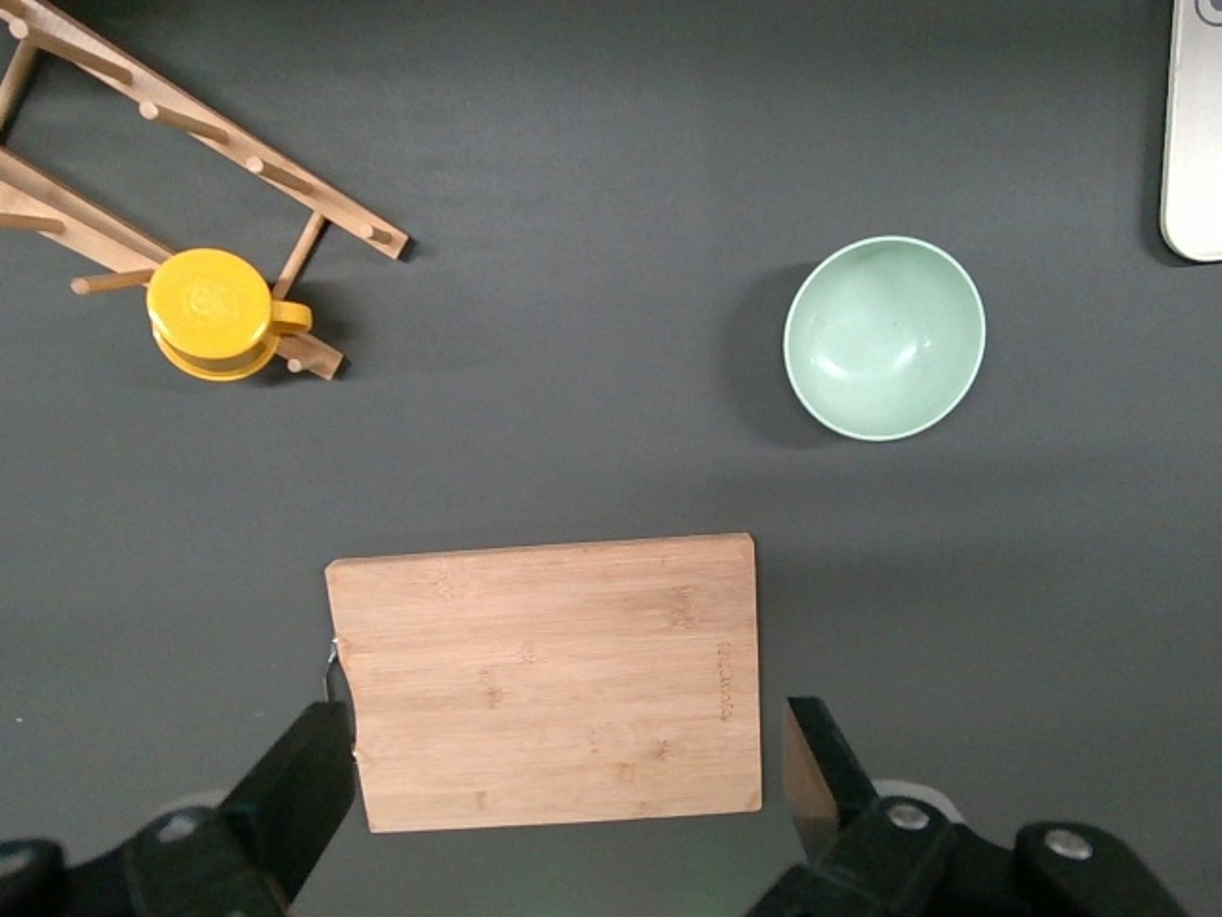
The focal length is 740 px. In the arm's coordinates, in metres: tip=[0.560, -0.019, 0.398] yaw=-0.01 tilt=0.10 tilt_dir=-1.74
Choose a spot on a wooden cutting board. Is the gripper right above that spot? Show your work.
Wooden cutting board: at (545, 679)
Where the gripper would land: (611, 450)
Gap right in the image: about -0.056 m
Gap up in the image: about -0.181 m
Image right, in the arm's axes = (cos(yaw), sin(yaw)) = (cos(-0.01), sin(-0.01)) = (1.000, -0.010)
Image up, in the arm's axes = (-sin(yaw), cos(yaw)) = (0.010, 1.000)
Move = gap right * image right + gap up * image up = -0.056 * (1.000, -0.010) + (-0.181) * (0.010, 1.000) = (-0.058, -0.180) m
Target = tip + move = (0.560, -0.019) + (-0.058, -0.180) = (0.502, -0.199) m
Length of the move = sqrt((-0.058)^2 + (-0.180)^2) = 0.189 m
Lined up (within 0.02 m)? 0.189 >= 0.02, so no
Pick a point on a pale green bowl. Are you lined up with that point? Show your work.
Pale green bowl: at (884, 337)
Where the gripper would land: (611, 450)
Gap right in the image: about 0.198 m
Gap up in the image: about 0.082 m
Image right, in the arm's axes = (cos(yaw), sin(yaw)) = (cos(-0.01), sin(-0.01)) = (1.000, -0.010)
Image up, in the arm's axes = (-sin(yaw), cos(yaw)) = (0.010, 1.000)
Move = gap right * image right + gap up * image up = 0.198 * (1.000, -0.010) + 0.082 * (0.010, 1.000) = (0.199, 0.080) m
Target = tip + move = (0.560, -0.019) + (0.199, 0.080) = (0.759, 0.061) m
Length of the move = sqrt(0.199^2 + 0.080^2) = 0.214 m
Lined up (within 0.02 m)? 0.214 >= 0.02, so no
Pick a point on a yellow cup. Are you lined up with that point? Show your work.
Yellow cup: at (214, 316)
Where the gripper would land: (611, 450)
Gap right in the image: about -0.232 m
Gap up in the image: about 0.104 m
Image right, in the arm's axes = (cos(yaw), sin(yaw)) = (cos(-0.01), sin(-0.01)) = (1.000, -0.010)
Image up, in the arm's axes = (-sin(yaw), cos(yaw)) = (0.010, 1.000)
Move = gap right * image right + gap up * image up = -0.232 * (1.000, -0.010) + 0.104 * (0.010, 1.000) = (-0.231, 0.106) m
Target = tip + move = (0.560, -0.019) + (-0.231, 0.106) = (0.329, 0.087) m
Length of the move = sqrt((-0.231)^2 + 0.106^2) = 0.254 m
Lined up (within 0.02 m)? 0.254 >= 0.02, so no
